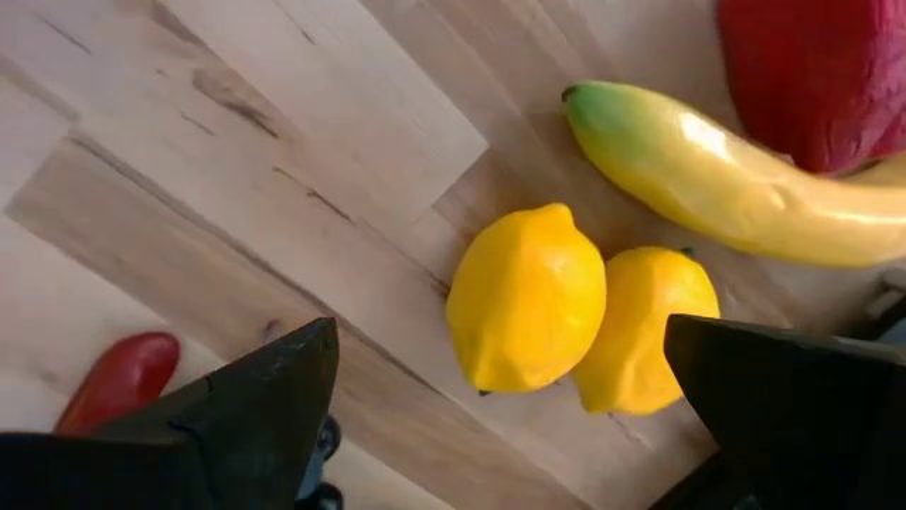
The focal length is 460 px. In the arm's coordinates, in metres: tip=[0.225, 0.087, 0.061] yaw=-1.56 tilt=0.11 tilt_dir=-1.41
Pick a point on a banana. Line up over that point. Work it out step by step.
Banana: pixel (722, 179)
Going straight down, the gripper lands at: (476, 258)
Offset right in the picture ≈ 0.078 m
Offset up in the picture ≈ 0.028 m
Picture right, in the arm's axes = (cos(yaw), sin(yaw)) = (cos(-1.56), sin(-1.56)) = (0.011, -1.000)
Picture up, in the arm's axes = (-sin(yaw), cos(yaw)) = (1.000, 0.011)
Move = offset right * picture right + offset up * picture up = 0.078 * (0.011, -1.000) + 0.028 * (1.000, 0.011) = (0.029, -0.078) m
Goal = tip + move = (0.225, 0.087) + (0.029, -0.078) = (0.254, 0.009) m
Distance to move = sqrt(0.029^2 + (-0.078)^2) = 0.083 m
Lined up before moving (within 0.02 m)? 0.083 >= 0.02, so no
